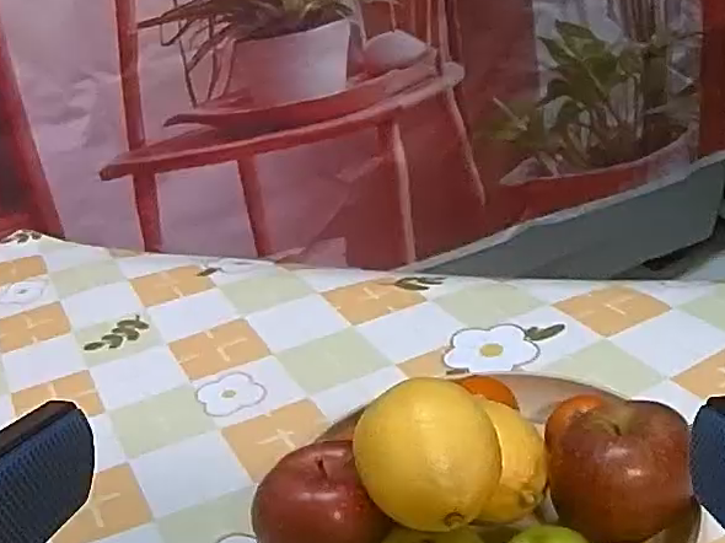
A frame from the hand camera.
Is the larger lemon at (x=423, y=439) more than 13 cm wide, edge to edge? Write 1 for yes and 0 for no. 0
